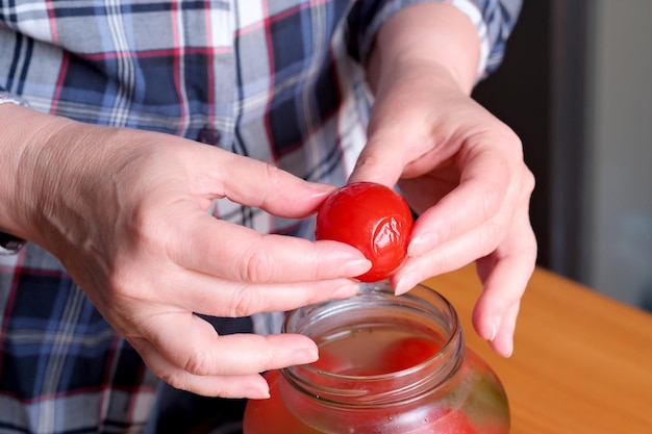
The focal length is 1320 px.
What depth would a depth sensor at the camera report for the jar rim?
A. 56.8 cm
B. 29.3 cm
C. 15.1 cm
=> A
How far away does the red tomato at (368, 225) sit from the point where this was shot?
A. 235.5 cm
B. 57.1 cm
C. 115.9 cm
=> B
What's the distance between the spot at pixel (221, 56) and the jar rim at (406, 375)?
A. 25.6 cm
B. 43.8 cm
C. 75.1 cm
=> A
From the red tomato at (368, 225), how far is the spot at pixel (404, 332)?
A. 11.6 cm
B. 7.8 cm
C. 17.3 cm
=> B
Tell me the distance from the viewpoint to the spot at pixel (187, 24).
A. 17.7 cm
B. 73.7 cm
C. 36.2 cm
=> B
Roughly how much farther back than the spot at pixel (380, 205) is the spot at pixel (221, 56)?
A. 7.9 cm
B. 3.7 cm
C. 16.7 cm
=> C
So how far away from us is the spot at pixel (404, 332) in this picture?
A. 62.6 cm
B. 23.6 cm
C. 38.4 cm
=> A
